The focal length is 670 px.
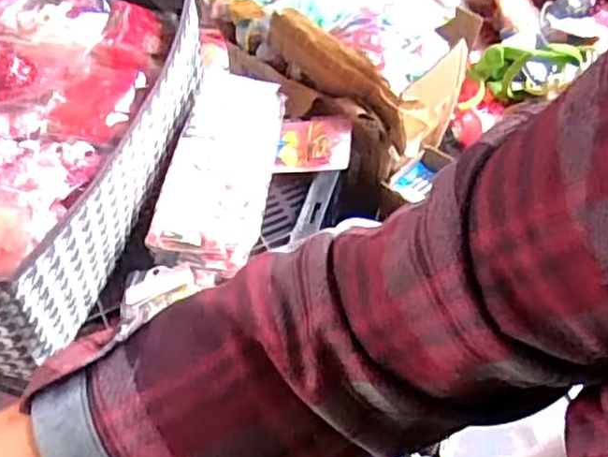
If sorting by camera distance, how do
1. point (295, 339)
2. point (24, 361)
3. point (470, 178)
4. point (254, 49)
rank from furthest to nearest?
1. point (254, 49)
2. point (24, 361)
3. point (295, 339)
4. point (470, 178)

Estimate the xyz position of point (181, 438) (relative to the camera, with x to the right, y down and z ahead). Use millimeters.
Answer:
(-56, 96, 308)

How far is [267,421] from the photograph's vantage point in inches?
12.24

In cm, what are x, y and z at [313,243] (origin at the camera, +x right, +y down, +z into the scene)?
(0.4, 0.7, 32.4)

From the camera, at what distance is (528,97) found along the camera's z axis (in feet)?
3.50

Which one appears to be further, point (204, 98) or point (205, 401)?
point (204, 98)

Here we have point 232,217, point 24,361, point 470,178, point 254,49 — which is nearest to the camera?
point 470,178

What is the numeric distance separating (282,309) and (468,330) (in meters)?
0.10

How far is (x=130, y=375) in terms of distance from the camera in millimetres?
316

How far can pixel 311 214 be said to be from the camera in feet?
2.41

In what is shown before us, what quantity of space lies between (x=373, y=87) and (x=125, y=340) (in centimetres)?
49.9

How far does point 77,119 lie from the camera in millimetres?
591

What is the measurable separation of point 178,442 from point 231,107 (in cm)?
48.2

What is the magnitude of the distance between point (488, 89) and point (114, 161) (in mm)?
695

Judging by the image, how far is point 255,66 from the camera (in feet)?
2.88

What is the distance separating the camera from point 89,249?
58.6 cm

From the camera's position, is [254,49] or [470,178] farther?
[254,49]

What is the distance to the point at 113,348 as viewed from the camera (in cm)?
32.1

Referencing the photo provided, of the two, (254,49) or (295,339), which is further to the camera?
(254,49)

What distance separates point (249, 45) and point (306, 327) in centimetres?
65.2

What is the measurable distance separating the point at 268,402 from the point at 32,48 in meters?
0.47

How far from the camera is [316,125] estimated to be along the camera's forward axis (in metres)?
0.78

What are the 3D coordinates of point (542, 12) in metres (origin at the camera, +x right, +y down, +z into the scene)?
(0.407, -0.370, 1.140)
